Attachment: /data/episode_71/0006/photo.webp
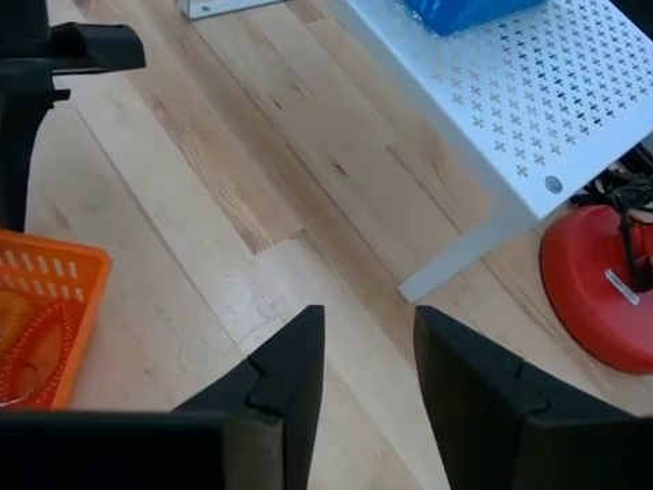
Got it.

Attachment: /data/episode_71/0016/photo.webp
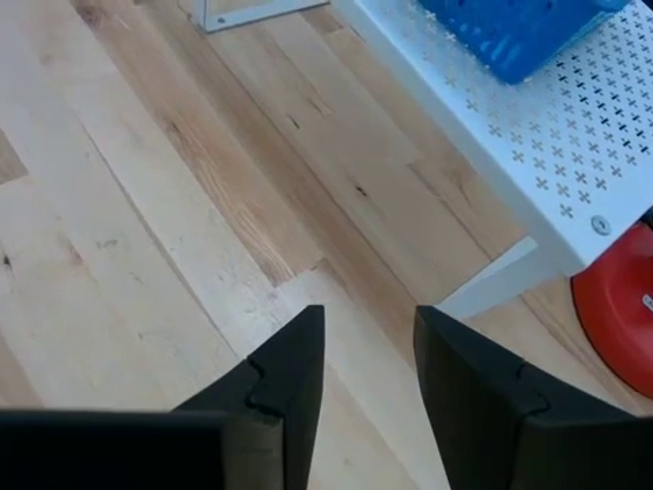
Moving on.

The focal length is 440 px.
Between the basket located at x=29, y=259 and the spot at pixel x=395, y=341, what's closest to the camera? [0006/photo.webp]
The basket located at x=29, y=259
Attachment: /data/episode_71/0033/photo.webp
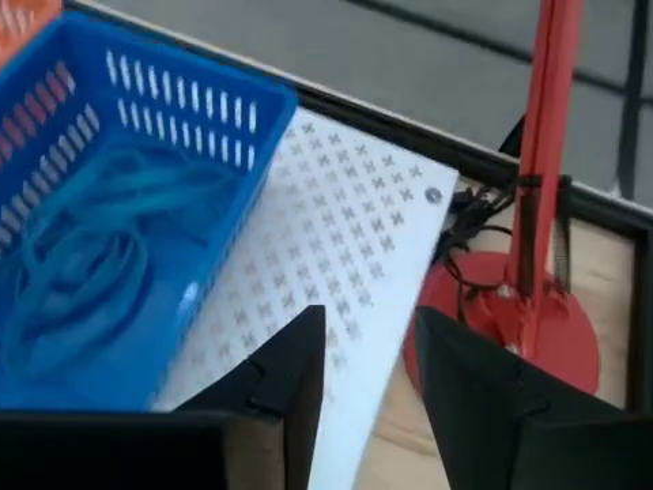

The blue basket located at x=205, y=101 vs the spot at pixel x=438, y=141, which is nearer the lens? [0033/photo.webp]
The blue basket located at x=205, y=101
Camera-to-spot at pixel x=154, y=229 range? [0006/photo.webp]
11.5 inches
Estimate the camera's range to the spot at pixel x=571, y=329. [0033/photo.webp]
13.1 inches
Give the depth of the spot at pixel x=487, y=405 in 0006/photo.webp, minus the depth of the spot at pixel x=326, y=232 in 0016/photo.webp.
-10.0 inches
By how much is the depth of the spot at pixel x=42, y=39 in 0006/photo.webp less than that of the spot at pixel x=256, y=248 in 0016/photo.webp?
3.9 inches
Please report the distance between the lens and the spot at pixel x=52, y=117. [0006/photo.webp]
12.0 inches
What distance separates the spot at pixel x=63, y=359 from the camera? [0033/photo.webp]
7.2 inches
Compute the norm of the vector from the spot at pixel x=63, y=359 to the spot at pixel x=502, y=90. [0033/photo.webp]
70.6 inches
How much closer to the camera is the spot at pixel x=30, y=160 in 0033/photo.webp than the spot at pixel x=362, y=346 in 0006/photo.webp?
3.6 inches
